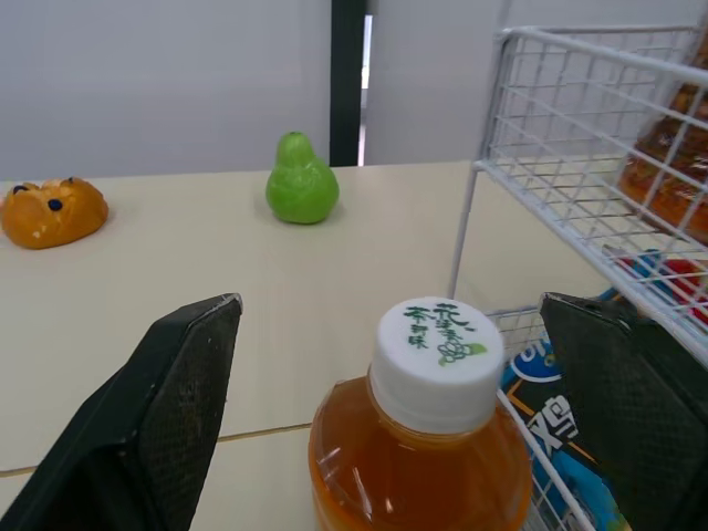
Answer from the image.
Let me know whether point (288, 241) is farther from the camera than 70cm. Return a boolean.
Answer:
False
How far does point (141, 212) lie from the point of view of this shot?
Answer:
45.2cm.
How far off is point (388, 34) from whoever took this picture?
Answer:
67.4cm.
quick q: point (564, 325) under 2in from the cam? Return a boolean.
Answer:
False
